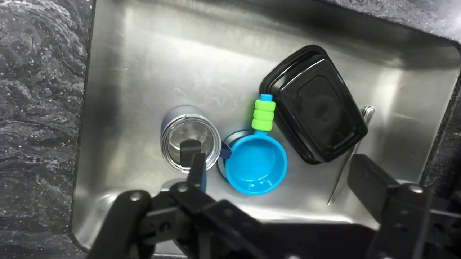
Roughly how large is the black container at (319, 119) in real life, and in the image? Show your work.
Actual span ≈ 20.7 cm
Edges: (284, 60), (342, 153)
Span in the image = √((342 − 284)² + (153 − 60)²) = 110 px
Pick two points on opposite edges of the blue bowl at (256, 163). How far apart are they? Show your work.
Actual span ≈ 11.6 cm
Edges: (233, 187), (278, 142)
Span in the image = √((278 − 233)² + (187 − 142)²) = 64 px
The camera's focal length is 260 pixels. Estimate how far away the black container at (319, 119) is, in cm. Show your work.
Depth = focal length × actual span ÷ span in the image = 260 × 20.7 ÷ 110 = 48.9 cm
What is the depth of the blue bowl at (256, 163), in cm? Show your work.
Depth = focal length × actual span ÷ span in the image = 260 × 11.6 ÷ 64 = 47.1 cm
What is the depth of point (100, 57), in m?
0.398
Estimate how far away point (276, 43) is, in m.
0.471
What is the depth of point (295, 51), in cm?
48.2
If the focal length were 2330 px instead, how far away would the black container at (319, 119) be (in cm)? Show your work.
Depth = focal length × actual span ÷ span in the image = 2330 × 20.7 ÷ 110 = 438.5 cm
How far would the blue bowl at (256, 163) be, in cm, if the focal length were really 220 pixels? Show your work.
Depth = focal length × actual span ÷ span in the image = 220 × 11.6 ÷ 64 = 39.9 cm
